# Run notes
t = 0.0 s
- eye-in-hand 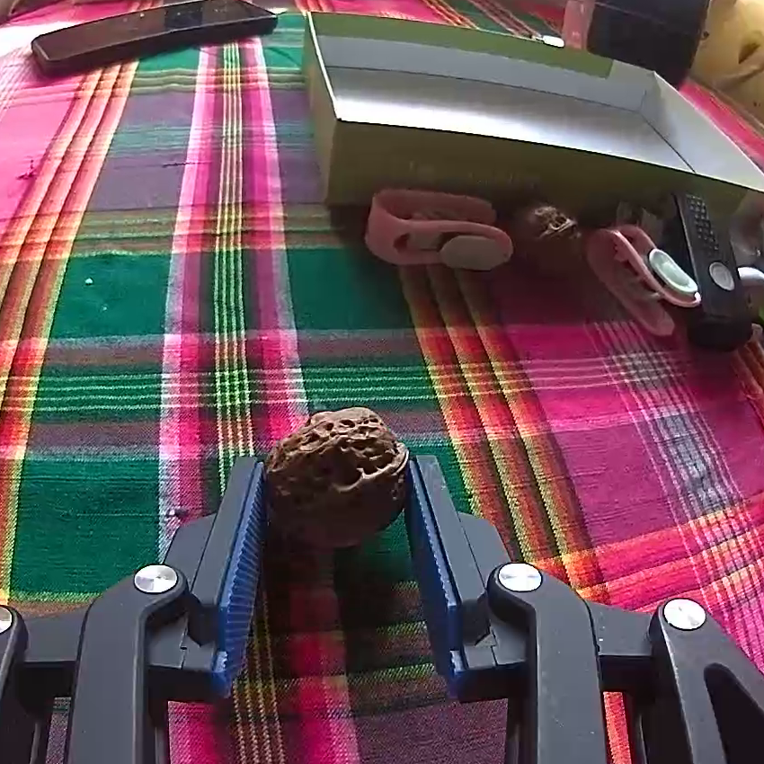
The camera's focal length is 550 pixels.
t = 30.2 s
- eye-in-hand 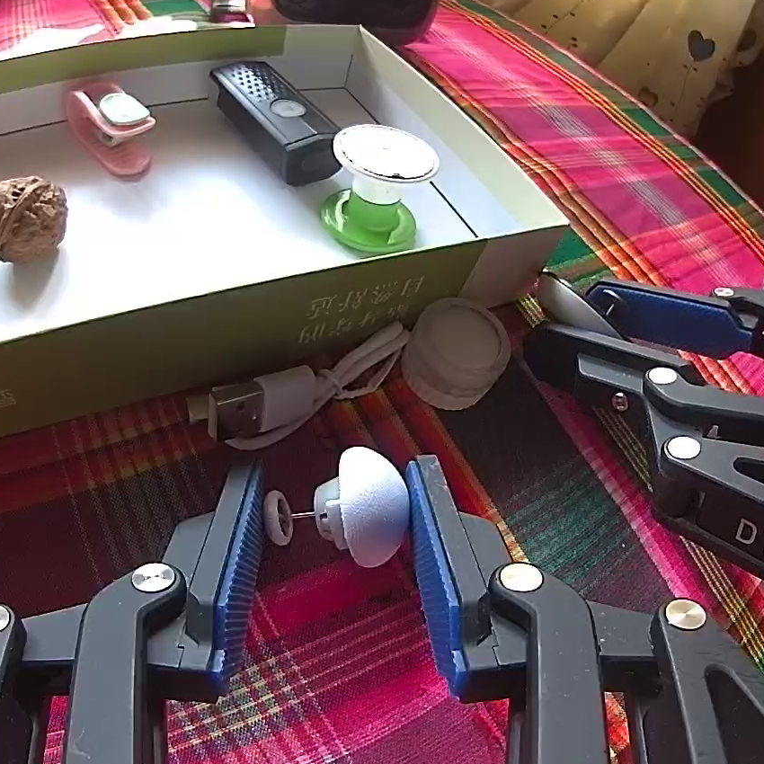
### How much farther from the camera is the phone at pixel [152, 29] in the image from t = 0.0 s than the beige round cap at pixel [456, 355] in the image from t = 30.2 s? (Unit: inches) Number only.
6

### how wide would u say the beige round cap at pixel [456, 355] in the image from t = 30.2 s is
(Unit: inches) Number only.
1

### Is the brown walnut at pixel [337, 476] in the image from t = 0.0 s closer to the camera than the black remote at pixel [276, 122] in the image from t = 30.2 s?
yes

